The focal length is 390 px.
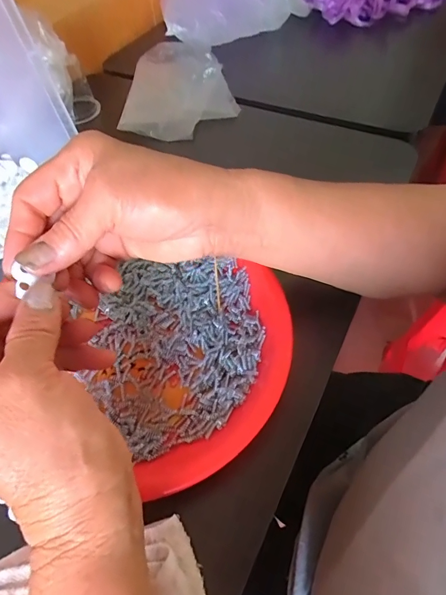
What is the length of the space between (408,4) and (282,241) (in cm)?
68.2

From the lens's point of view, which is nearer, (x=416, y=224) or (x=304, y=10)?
(x=416, y=224)

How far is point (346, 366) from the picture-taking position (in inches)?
46.79

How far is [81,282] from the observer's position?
0.820 ft

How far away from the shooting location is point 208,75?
55.7 centimetres

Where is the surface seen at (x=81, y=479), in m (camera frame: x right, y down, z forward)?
(-0.059, 0.075, 0.162)

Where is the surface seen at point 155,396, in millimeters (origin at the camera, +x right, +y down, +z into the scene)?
(-48, 71, 278)

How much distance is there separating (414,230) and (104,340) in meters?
0.244

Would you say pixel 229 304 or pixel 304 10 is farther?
pixel 304 10

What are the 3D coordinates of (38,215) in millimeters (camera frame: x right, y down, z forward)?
(-106, -47, 224)

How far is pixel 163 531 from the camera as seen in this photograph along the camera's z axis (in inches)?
8.74

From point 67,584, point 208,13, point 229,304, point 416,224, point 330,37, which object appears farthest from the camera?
point 330,37

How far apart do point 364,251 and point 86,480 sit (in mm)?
222

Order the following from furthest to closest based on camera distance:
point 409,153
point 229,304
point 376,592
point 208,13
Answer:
point 208,13 > point 409,153 > point 229,304 > point 376,592

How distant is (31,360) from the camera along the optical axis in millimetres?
176

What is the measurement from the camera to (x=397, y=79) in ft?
1.935

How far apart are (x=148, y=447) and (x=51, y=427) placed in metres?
0.105

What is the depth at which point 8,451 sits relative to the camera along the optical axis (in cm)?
15.8

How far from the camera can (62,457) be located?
16.2 centimetres

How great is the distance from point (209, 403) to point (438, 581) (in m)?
0.154

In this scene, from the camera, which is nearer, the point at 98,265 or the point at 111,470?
the point at 111,470

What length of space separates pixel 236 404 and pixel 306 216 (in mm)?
133

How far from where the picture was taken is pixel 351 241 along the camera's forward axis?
0.876ft
